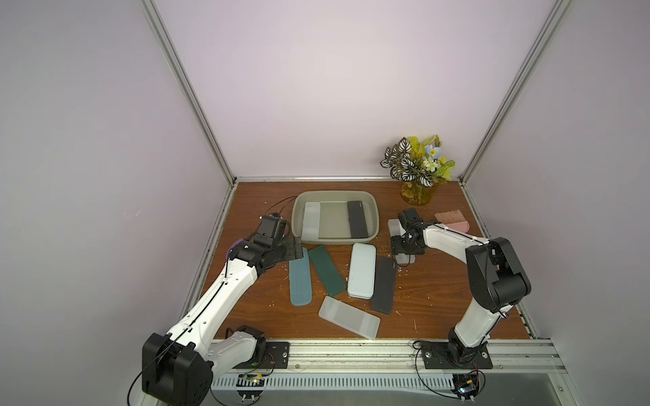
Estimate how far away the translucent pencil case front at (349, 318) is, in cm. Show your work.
Opposite edges: (320, 305), (378, 330)
Physical size ≈ 20.2 cm
Size in pixels = √((378 - 320)² + (330 - 305)²) = 63 px
Focal length ≈ 250 px
Depth = focal length × physical size / size in pixels = 250 × 20.2 / 63 = 80.2 cm
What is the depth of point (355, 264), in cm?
91.8
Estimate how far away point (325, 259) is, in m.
0.942
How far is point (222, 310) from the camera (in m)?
0.459
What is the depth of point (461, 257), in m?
0.566
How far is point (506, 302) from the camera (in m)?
0.487
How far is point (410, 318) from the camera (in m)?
0.822
